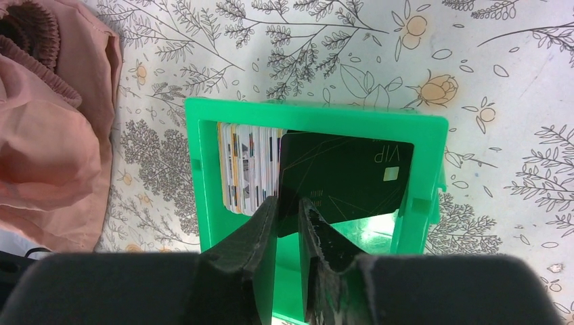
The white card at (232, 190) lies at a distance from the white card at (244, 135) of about 3 centimeters.
